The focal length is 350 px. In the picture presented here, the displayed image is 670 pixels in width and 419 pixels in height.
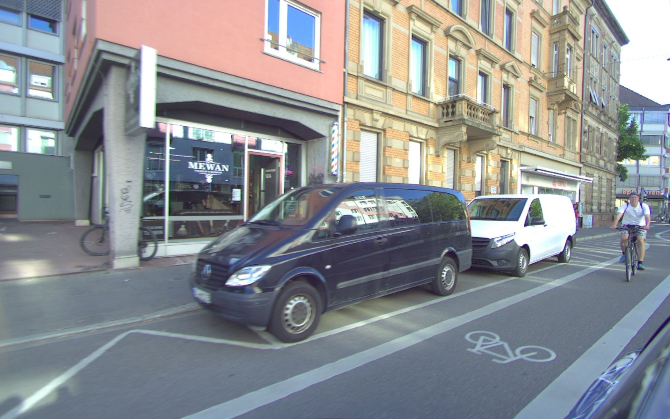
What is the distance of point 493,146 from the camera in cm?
1439

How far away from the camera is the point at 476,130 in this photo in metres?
14.1

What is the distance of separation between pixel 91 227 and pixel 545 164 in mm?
22413

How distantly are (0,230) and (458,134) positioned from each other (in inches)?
644

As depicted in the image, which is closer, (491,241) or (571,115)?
(491,241)

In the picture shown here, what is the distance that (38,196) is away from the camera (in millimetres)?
15717

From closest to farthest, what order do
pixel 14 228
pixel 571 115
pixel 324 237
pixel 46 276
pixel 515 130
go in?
pixel 324 237 < pixel 46 276 < pixel 14 228 < pixel 515 130 < pixel 571 115

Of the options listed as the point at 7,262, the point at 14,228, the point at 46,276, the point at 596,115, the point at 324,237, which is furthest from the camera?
the point at 596,115

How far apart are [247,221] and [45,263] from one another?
16.0 ft

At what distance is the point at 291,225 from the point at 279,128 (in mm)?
6739

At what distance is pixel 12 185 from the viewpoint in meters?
17.0

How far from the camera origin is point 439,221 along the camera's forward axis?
5.86 m

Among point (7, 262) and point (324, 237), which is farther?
point (7, 262)

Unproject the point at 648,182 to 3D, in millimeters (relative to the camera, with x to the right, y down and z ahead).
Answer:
(47597, -3289, 51836)

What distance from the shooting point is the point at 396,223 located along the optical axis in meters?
5.18

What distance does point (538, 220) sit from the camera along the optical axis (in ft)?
26.4

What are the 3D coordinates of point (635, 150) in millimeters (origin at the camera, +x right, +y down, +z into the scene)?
(37300, -6506, 42409)

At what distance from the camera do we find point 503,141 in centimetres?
1675

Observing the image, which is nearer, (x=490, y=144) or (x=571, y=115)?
(x=490, y=144)

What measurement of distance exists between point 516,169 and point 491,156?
2931mm

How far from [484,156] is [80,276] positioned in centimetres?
1593

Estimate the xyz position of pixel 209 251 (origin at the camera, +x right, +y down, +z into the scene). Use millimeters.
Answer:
(-1508, 549, 4301)

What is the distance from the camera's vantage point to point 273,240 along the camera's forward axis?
388cm
